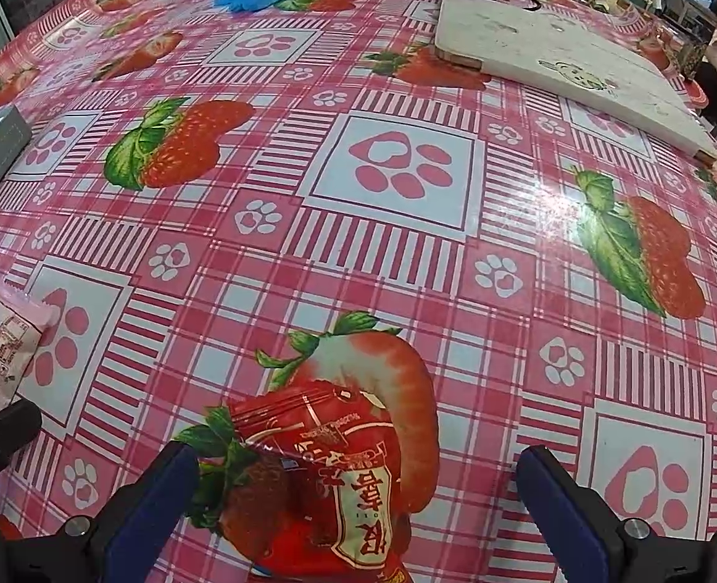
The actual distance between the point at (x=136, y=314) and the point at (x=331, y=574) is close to 11.5 cm.
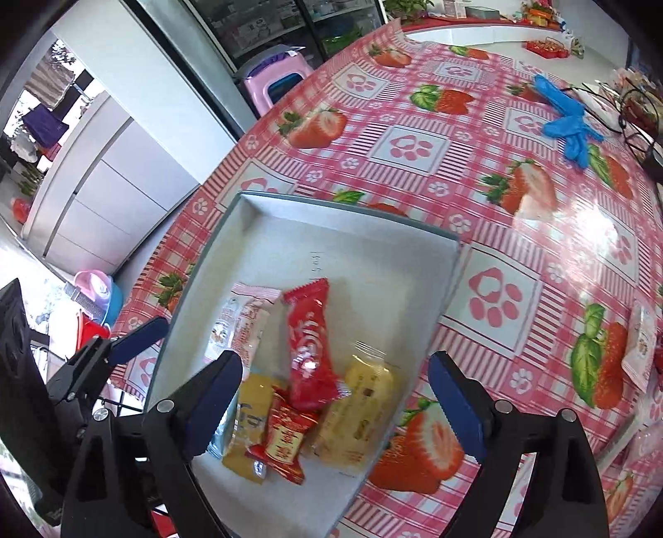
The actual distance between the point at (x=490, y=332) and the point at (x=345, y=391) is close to 10.9 cm.
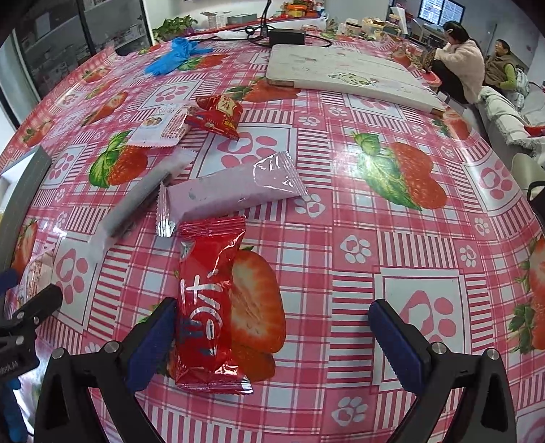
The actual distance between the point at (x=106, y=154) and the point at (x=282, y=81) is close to 20.7 cm.
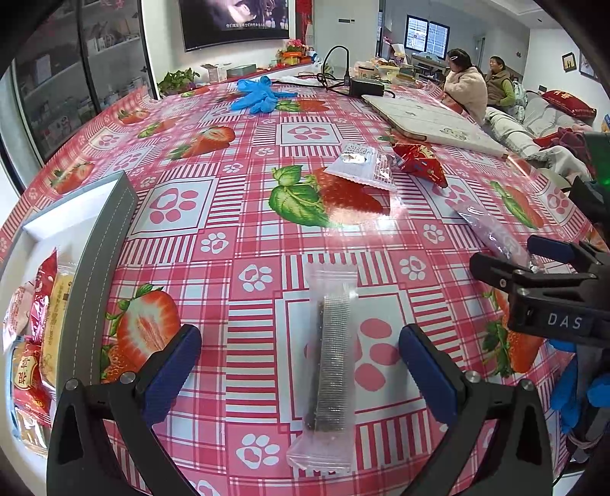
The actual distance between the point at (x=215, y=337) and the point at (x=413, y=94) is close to 65.4 cm.
